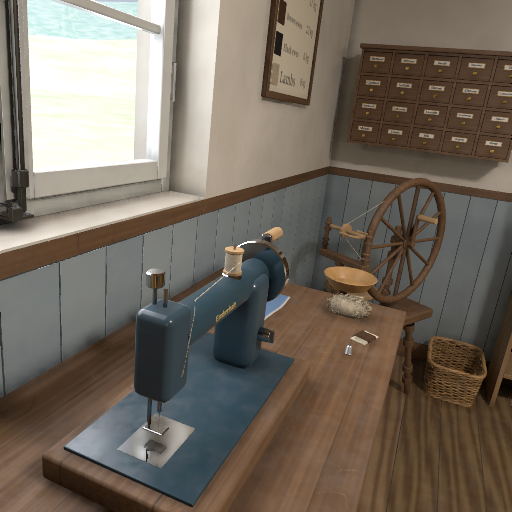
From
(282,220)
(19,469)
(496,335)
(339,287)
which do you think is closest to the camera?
(19,469)

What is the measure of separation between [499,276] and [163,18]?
213.3 centimetres

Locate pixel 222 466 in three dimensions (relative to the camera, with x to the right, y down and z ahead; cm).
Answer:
(-4.5, 28.5, 62.1)

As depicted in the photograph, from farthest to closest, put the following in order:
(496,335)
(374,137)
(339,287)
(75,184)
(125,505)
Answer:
(496,335)
(374,137)
(339,287)
(75,184)
(125,505)

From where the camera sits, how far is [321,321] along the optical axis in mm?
1195

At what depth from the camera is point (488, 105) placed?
211.4 cm

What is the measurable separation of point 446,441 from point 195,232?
1.54 meters

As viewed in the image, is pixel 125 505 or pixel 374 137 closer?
pixel 125 505

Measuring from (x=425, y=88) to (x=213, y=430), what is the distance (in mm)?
2045

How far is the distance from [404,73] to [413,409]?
1.63 metres

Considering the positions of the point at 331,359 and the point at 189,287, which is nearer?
the point at 331,359

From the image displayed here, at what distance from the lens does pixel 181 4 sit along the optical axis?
120.7 centimetres

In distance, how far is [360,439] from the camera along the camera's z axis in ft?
2.51

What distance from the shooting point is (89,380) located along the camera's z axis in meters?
0.84

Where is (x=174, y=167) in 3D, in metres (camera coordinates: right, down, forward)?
(-0.236, -0.257, 1.332)

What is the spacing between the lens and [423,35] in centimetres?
232.0

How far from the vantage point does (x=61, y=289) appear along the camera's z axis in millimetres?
860

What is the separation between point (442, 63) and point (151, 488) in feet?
7.25

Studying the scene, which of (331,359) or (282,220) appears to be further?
(282,220)

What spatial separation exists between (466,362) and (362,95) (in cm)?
156.4

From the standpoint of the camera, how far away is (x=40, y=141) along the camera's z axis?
1920.4 cm

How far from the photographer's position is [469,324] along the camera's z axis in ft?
8.43

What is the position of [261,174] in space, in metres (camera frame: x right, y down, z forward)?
(0.020, -0.300, 1.689)
